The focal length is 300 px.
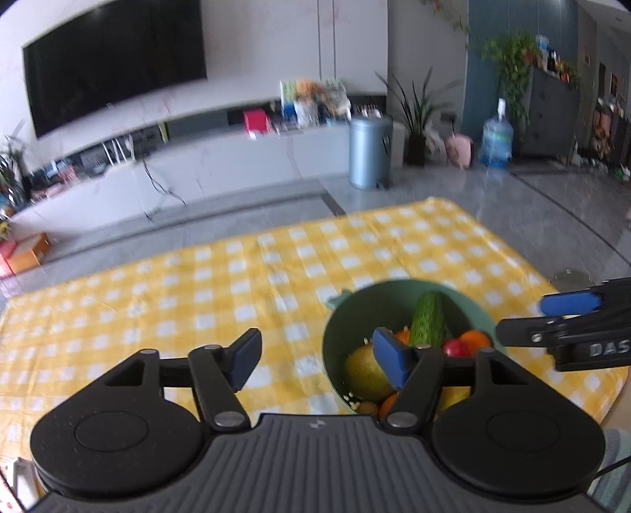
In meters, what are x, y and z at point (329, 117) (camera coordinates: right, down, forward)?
(0.082, -0.939, 1.733)

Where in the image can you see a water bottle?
(496,144)

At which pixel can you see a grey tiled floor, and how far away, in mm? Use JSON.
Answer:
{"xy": [532, 205], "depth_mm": 1553}

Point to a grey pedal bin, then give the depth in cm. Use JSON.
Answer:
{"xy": [371, 152], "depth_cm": 153.1}

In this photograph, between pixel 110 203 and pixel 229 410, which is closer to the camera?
pixel 229 410

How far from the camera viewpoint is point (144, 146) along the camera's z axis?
1.511 metres

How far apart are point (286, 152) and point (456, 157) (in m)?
1.323

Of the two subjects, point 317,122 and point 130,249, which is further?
point 317,122

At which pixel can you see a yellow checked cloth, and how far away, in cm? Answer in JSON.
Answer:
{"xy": [197, 284], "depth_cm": 47.0}

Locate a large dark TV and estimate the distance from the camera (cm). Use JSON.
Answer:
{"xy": [114, 63], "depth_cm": 106.7}

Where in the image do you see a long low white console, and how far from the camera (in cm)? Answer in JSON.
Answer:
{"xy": [189, 174], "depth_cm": 152.5}

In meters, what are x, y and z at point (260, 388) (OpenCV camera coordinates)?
(-0.066, 0.149, 0.324)

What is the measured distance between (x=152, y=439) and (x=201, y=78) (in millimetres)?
1796

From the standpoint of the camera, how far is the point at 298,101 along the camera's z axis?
1.619 m

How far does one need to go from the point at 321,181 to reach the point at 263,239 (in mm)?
1297

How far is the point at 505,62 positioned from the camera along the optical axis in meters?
1.673

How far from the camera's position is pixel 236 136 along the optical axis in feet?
5.252

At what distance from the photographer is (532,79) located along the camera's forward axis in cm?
162.4

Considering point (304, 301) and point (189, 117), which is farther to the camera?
point (189, 117)

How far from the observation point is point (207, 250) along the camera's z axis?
0.542 meters

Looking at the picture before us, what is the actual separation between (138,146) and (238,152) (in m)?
0.682

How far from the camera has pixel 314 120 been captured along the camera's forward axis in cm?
168.9

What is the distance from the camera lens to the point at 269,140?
1.569m
